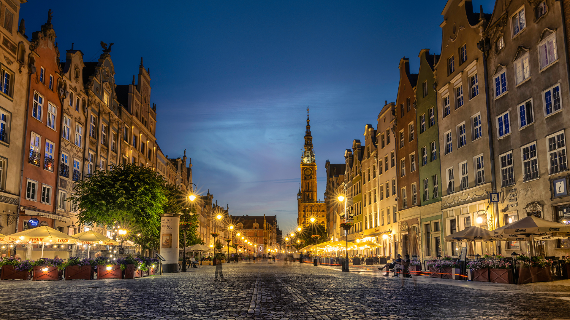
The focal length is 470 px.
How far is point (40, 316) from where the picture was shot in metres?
9.12

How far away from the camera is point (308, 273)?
30094 millimetres

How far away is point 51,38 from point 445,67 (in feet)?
97.5

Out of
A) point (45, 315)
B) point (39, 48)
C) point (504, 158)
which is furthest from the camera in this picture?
point (39, 48)

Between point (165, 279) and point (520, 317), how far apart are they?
1859 cm

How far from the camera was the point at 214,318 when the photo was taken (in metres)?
8.98

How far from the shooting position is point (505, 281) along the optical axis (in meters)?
19.3

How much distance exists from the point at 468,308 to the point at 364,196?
166ft

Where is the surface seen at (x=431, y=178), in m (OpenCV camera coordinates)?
(11.79, 1.49, 37.41)

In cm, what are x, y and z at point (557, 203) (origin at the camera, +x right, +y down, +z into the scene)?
(1274, 203, 2177)

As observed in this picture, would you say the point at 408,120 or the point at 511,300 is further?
the point at 408,120

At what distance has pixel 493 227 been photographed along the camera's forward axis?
89.5ft

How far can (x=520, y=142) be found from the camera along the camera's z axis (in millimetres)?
24969

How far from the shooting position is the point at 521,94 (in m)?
25.0

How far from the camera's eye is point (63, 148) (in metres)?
36.1

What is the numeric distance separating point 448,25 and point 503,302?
1115 inches

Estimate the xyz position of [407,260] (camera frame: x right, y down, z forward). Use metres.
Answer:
(6.69, 5.51, 25.52)

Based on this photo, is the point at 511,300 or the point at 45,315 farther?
the point at 511,300

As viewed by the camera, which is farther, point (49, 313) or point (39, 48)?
point (39, 48)

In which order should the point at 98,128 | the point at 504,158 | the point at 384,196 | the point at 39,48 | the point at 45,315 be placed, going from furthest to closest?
the point at 384,196
the point at 98,128
the point at 39,48
the point at 504,158
the point at 45,315

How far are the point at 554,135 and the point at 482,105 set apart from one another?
729 cm

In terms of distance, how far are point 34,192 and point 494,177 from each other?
97.9 ft

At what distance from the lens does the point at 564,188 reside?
837 inches
